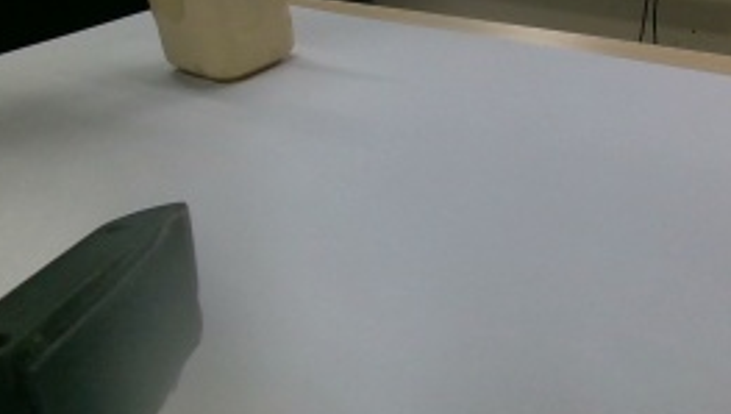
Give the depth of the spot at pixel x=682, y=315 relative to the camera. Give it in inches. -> 8.3 inches
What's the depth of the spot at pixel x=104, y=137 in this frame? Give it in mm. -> 397 millimetres
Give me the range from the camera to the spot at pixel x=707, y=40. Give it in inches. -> 52.0 inches
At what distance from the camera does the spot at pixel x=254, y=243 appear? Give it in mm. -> 283 millimetres
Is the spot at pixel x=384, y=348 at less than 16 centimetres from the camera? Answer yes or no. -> no
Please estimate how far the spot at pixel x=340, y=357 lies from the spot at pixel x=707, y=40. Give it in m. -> 1.439 metres
